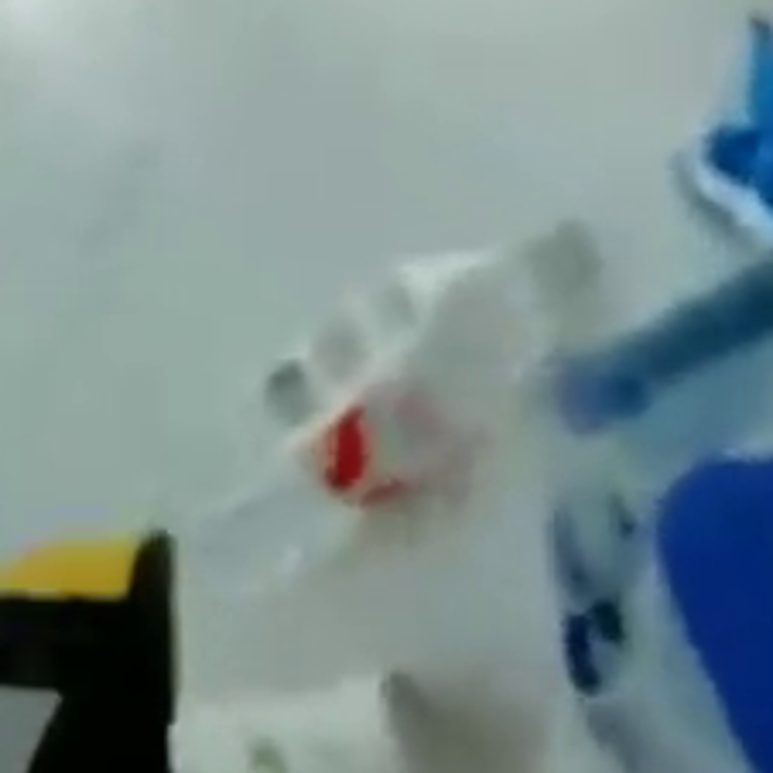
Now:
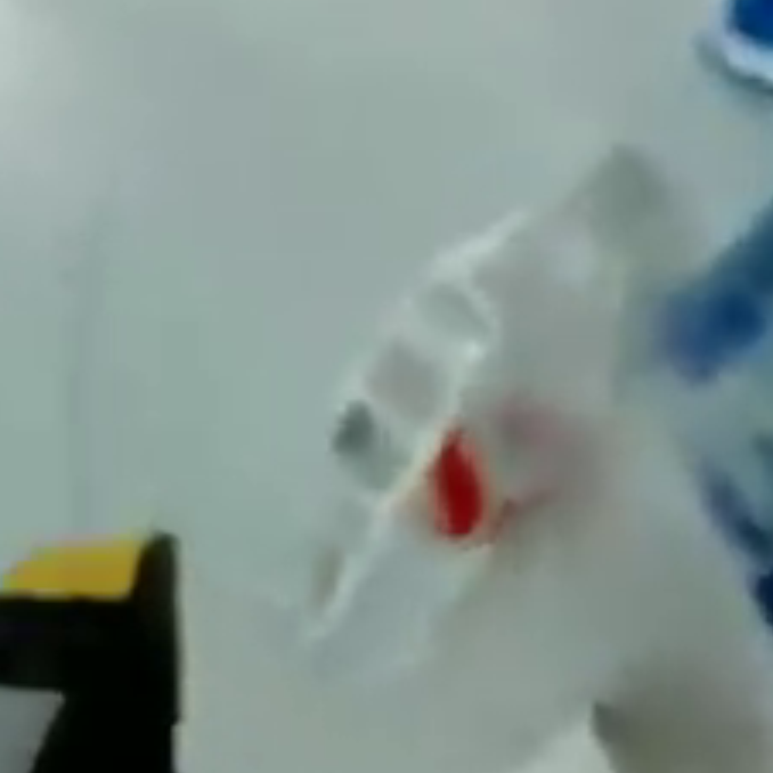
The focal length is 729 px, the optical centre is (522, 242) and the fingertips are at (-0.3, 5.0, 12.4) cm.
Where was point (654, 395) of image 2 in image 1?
[540, 432]
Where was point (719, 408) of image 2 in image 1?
[589, 461]
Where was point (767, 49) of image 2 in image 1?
[731, 182]
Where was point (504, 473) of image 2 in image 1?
[393, 453]
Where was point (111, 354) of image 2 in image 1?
[108, 272]
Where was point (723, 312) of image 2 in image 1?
[615, 383]
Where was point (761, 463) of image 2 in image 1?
[607, 518]
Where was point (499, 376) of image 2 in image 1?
[405, 375]
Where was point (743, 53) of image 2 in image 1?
[709, 179]
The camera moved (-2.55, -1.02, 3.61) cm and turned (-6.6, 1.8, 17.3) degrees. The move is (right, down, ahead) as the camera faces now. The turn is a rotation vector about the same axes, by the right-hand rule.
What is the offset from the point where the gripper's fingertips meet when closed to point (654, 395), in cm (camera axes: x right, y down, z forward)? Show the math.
Match in image 1: (540, 432)
Lens distortion: small
Corrected for the turn = (540, 432) rotated by (6.6, -1.8, -17.3) degrees = (559, 335)
Shift in x = 559 - 654 = -95 px
Pixels from centre = 559 - 522 = 37 px
Depth = (focal length * move right - pixels from centre * move ahead) / shift = (729 * (-2.55) - 37 * 3.61) / (-95) = (-1858.95 - 133.57) / (-95) = -1992.52 / (-95) = 21.0 cm
Right of the camera ~ 3.9 cm
Down from the camera ~ 4.5 cm
From the fingertips = (right, down, depth) - fingertips = (3.9, 4.5, 21.0) - (-0.3, 5.0, 12.4) = (4.2, -0.5, 8.6) cm
Between the fingers? no
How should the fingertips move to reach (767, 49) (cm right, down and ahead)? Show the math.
Match in image 1: (731, 182)
Lens distortion: too large to triangulate
Depth by eye ~ 22.1 cm
Right of the camera ~ 7.9 cm
Down from the camera ~ -6.2 cm
From the fingertips = (right, down, depth) - fingertips = (7.9, -6.2, 22.1) - (-0.3, 5.0, 12.4) = (8.2, -11.2, 9.7) cm
Between the fingers? no
